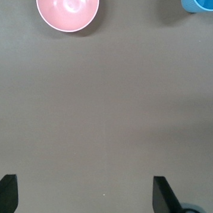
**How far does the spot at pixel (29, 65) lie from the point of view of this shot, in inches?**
22.0in

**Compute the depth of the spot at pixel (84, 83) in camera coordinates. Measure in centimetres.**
56.8cm

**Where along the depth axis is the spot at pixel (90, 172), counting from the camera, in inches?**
24.5in

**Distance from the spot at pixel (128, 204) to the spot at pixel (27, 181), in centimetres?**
28.6cm

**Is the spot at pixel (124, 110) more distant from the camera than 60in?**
No

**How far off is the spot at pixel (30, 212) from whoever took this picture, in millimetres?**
653mm

